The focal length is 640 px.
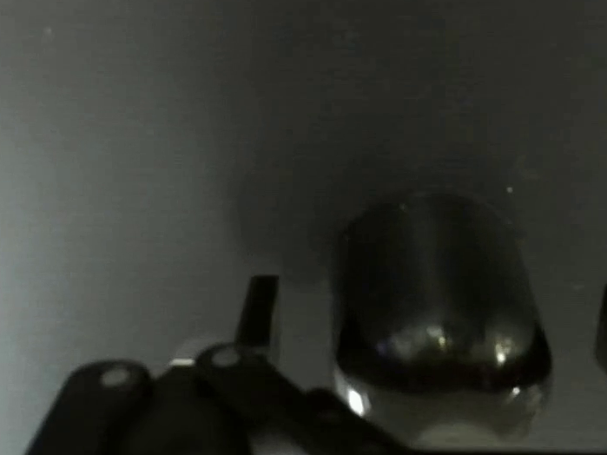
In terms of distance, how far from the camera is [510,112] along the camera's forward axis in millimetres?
144

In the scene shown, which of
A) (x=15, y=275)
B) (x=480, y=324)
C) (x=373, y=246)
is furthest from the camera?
(x=15, y=275)

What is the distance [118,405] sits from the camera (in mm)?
102

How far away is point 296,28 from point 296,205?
48 mm

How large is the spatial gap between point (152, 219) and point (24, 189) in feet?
0.102

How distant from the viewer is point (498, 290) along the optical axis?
0.143 metres

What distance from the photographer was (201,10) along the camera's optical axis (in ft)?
0.419

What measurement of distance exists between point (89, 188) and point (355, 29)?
3.01 inches

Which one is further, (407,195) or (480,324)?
(407,195)

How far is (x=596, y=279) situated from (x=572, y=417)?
0.081 metres

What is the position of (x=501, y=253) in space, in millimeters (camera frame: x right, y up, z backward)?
(49, -6, -157)

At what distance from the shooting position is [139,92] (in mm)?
141

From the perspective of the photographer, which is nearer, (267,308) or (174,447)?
(174,447)

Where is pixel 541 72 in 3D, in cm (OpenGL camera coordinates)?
(5.2, 3.4, -13.7)

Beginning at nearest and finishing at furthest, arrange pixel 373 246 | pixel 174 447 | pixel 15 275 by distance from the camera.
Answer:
pixel 174 447
pixel 373 246
pixel 15 275

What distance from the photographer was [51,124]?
5.77 inches

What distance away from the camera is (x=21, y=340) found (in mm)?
201

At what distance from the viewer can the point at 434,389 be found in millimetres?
133

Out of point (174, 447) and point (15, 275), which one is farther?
point (15, 275)

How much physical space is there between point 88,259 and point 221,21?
0.081m

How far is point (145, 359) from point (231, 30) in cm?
12.0

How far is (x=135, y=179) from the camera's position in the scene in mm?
157

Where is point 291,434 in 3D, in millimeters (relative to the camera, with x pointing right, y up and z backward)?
(-2, -29, -89)
